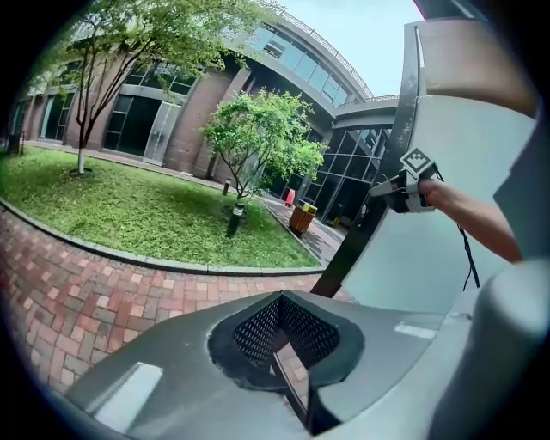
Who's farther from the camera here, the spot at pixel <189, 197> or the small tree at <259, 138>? The spot at pixel <189, 197>
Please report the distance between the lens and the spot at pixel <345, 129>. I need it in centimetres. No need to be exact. About 509 cm
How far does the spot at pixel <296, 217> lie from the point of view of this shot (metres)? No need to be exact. About 3.18 m
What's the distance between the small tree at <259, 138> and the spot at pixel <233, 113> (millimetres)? About 859 mm
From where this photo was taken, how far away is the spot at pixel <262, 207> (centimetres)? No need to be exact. About 433 cm
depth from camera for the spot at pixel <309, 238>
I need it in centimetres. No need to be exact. About 323 cm
